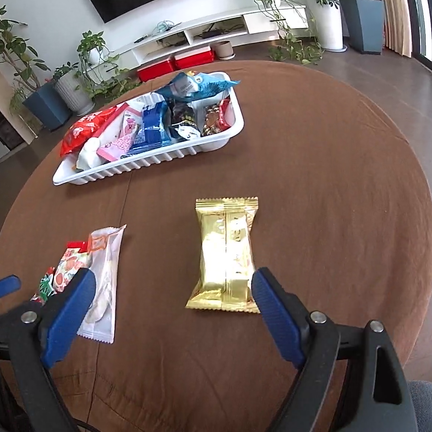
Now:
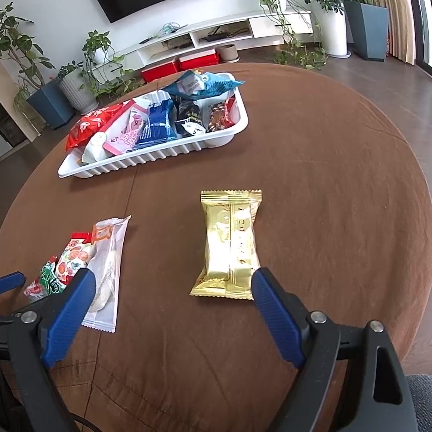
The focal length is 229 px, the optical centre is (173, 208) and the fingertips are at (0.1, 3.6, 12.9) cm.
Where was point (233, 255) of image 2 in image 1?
[229, 266]
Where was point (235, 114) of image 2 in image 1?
[231, 116]
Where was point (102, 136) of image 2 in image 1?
[96, 142]
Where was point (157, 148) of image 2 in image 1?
[151, 154]
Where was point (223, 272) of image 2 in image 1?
[219, 284]
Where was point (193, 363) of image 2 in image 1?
[191, 374]
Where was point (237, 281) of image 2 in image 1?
[233, 292]
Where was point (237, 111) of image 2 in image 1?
[232, 112]
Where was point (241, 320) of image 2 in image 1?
[238, 332]
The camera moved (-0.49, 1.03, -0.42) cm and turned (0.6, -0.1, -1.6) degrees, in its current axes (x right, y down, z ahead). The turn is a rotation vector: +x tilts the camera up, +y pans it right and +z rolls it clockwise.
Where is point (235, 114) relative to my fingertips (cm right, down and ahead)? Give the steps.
In image 1: (231, 116)
Lens distortion: too large to triangulate
Depth by eye ≈ 25.9 cm
Right of the camera ≈ 7.8 cm
Down from the camera ≈ -11.7 cm
Offset = (right, down, depth) − fingertips = (7.8, -11.7, 25.9) − (0.1, 3.6, 12.9) = (7.7, -15.3, 13.0) cm
Would closing now pinch that exact spot? no
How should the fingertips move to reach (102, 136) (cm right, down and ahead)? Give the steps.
In image 1: (96, 142)
Lens distortion: small
Without the rotation = (96, 142) rotated by (-0.6, 0.1, 1.6) degrees = (99, 143)
Parallax in y = 143 − 136 = 7 px, too small to triangulate
Depth by eye ≈ 31.2 cm
Right of the camera ≈ -10.3 cm
Down from the camera ≈ -10.5 cm
Offset = (right, down, depth) − fingertips = (-10.3, -10.5, 31.2) − (0.1, 3.6, 12.9) = (-10.4, -14.1, 18.3) cm
Would closing now pinch that exact spot? no
